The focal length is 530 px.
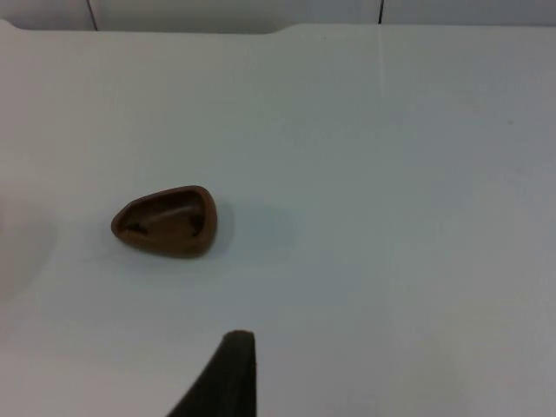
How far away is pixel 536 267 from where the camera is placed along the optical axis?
0.461 metres

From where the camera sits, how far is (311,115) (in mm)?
603

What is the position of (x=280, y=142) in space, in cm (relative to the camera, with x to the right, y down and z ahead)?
(0.4, -8.8, 57.5)

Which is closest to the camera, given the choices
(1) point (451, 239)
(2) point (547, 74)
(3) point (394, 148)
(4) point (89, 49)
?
(1) point (451, 239)

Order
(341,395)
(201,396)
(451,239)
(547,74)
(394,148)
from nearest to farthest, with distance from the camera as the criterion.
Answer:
(201,396)
(341,395)
(451,239)
(394,148)
(547,74)

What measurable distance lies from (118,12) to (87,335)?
1.623ft

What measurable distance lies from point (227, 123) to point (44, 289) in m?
0.262

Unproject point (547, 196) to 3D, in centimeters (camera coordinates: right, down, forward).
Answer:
(26.0, -2.6, 51.4)

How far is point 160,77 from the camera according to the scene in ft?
2.159

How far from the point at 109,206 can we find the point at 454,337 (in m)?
0.337

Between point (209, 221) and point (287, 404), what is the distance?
172mm

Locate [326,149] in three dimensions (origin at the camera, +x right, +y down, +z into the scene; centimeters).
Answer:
(5.3, -7.9, 56.6)

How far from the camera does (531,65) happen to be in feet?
2.149

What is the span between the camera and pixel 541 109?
0.599 meters

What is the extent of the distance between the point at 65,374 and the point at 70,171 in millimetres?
229

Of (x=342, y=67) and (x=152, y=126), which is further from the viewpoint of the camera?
(x=342, y=67)

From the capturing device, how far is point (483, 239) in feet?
1.581

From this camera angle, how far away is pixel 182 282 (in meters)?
0.459

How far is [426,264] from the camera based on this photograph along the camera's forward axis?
465 mm

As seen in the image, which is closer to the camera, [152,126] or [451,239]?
[451,239]

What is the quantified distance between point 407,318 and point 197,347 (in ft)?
0.559

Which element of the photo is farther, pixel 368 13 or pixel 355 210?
pixel 368 13

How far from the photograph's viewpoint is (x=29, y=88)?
65.0cm
